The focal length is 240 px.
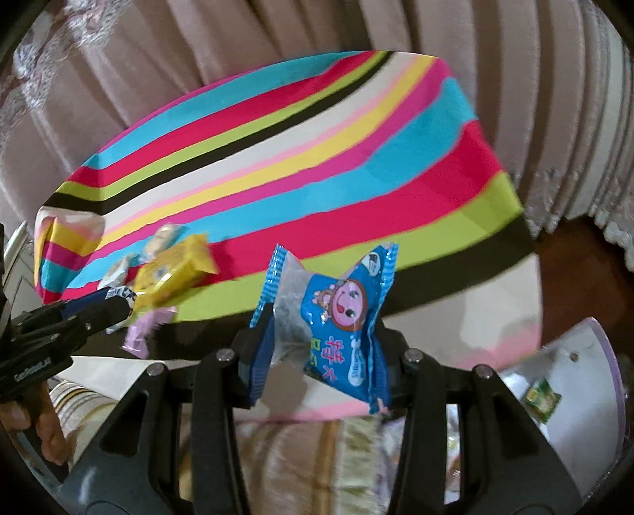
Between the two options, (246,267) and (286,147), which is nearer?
(246,267)

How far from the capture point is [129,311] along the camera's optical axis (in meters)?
0.128

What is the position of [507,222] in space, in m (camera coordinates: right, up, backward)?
(0.188, 0.026, -0.192)

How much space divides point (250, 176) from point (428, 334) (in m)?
0.352

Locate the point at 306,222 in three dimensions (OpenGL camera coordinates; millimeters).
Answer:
(-16, 31, -288)

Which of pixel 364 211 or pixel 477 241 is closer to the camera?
pixel 477 241

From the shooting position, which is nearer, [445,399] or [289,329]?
[445,399]

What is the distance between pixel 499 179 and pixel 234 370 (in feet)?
0.872

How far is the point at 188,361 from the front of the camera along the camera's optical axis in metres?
0.195

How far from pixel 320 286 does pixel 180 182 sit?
463mm

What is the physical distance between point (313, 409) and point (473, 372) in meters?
0.131

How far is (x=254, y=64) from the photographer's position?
0.429 meters

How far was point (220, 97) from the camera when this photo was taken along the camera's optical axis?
1.505ft

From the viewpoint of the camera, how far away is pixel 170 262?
0.766 ft

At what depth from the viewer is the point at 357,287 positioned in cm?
10.4

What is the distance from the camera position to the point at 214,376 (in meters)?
0.066

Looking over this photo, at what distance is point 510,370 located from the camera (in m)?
0.138
